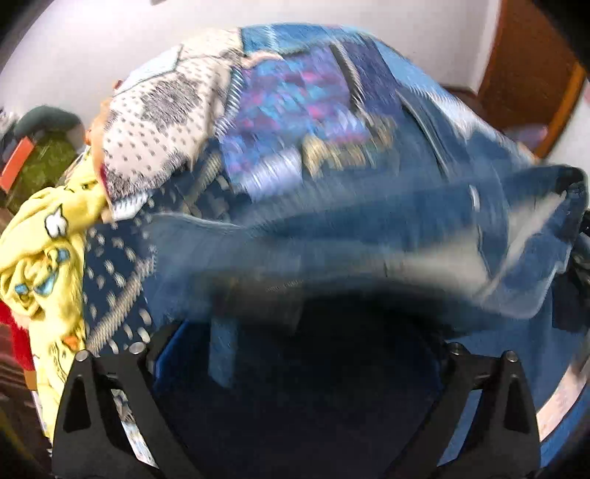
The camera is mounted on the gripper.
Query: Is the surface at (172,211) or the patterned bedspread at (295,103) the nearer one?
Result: The surface at (172,211)
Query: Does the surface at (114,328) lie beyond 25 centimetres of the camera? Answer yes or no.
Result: No
